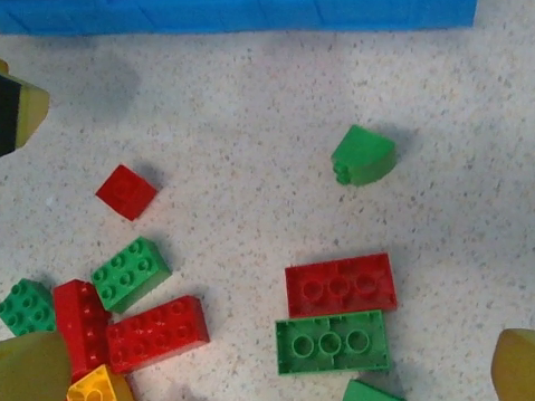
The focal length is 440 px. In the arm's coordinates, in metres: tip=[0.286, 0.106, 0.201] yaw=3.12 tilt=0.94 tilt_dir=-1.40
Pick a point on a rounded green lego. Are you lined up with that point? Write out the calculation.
Rounded green lego: at (362, 153)
Where the gripper would land if it went straight down: (356, 381)
Gap right in the picture ≈ 0.016 m
Gap up in the picture ≈ 0.135 m
Picture right, in the arm's axes = (cos(yaw), sin(yaw)) = (cos(3.12), sin(3.12)) = (-1.000, 0.022)
Picture up, in the arm's axes = (-sin(yaw), cos(yaw)) = (-0.022, -1.000)
Move = gap right × picture right + gap up × picture up = 0.016 × (-1.000, 0.022) + 0.135 × (-0.022, -1.000) = (-0.019, -0.135) m
New position = tip + move = (0.286, 0.106) + (-0.019, -0.135) = (0.267, -0.029) m
Distance to move = √((-0.019)² + (-0.135)²) = 0.136 m
Lined up (within 0.02 m)? 0.136 ≥ 0.02, so no
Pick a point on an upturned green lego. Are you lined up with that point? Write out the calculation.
Upturned green lego: at (334, 342)
Where the gripper would land if it went straight down: (356, 381)
Gap right in the picture ≈ -0.012 m
Gap up in the picture ≈ 0.023 m
Picture right, in the arm's axes = (cos(yaw), sin(yaw)) = (cos(3.12), sin(3.12)) = (-1.000, 0.022)
Picture up, in the arm's axes = (-sin(yaw), cos(yaw)) = (-0.022, -1.000)
Move = gap right × picture right + gap up × picture up = -0.012 × (-1.000, 0.022) + 0.023 × (-0.022, -1.000) = (0.011, -0.023) m
New position = tip + move = (0.286, 0.106) + (0.011, -0.023) = (0.297, 0.083) m
Distance to move = √(0.011² + (-0.023)²) = 0.025 m
Lined up (within 0.02 m)? 0.025 ≥ 0.02, so no
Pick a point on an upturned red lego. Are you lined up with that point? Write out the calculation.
Upturned red lego: at (341, 286)
Where the gripper would land if it went straight down: (356, 381)
Gap right in the picture ≈ -0.006 m
Gap up in the picture ≈ 0.054 m
Picture right, in the arm's axes = (cos(yaw), sin(yaw)) = (cos(3.12), sin(3.12)) = (-1.000, 0.022)
Picture up, in the arm's axes = (-sin(yaw), cos(yaw)) = (-0.022, -1.000)
Move = gap right × picture right + gap up × picture up = -0.006 × (-1.000, 0.022) + 0.054 × (-0.022, -1.000) = (0.005, -0.054) m
New position = tip + move = (0.286, 0.106) + (0.005, -0.054) = (0.291, 0.052) m
Distance to move = √(0.005² + (-0.054)²) = 0.054 m
Lined up (within 0.02 m)? 0.054 ≥ 0.02, so no
